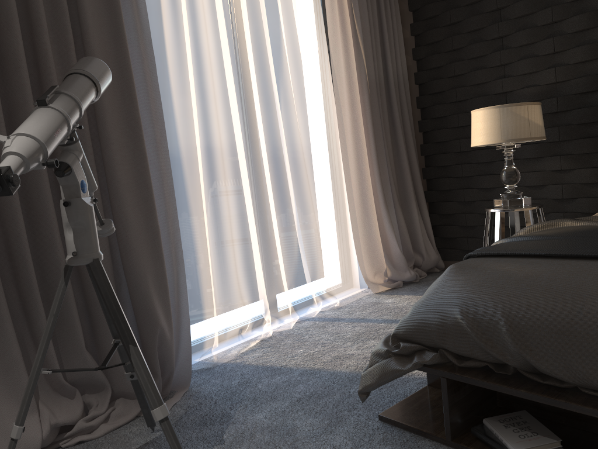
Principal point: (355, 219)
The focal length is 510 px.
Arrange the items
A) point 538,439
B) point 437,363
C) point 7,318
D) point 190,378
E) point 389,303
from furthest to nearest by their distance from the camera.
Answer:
point 389,303 > point 190,378 > point 7,318 > point 437,363 > point 538,439

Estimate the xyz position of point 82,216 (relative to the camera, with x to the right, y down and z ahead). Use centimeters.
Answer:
(-81, -1, 153)

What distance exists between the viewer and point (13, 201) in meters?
1.89

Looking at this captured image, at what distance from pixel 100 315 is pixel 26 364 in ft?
1.00

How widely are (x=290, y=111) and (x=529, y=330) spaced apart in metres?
2.25

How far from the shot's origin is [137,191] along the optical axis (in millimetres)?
2270

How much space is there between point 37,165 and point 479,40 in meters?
3.35

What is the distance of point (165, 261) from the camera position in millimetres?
2413

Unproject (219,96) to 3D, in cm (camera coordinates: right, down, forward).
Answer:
(-75, -68, 283)

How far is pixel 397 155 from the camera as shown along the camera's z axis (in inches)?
165

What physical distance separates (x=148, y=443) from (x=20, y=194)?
1068 mm

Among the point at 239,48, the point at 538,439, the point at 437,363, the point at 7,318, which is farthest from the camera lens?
the point at 239,48

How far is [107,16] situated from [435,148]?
2.71 m

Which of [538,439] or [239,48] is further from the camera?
[239,48]

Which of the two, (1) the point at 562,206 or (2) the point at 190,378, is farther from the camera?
(1) the point at 562,206

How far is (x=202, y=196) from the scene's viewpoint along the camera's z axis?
2.69 metres

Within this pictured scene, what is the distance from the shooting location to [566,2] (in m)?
3.40

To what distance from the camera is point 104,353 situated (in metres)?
2.11

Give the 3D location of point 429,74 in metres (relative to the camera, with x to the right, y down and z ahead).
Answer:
(0.61, -1.19, 4.23)

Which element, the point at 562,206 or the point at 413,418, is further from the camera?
the point at 562,206

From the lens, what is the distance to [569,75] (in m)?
3.44

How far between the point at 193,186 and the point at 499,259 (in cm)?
161

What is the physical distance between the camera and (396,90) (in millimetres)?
4257
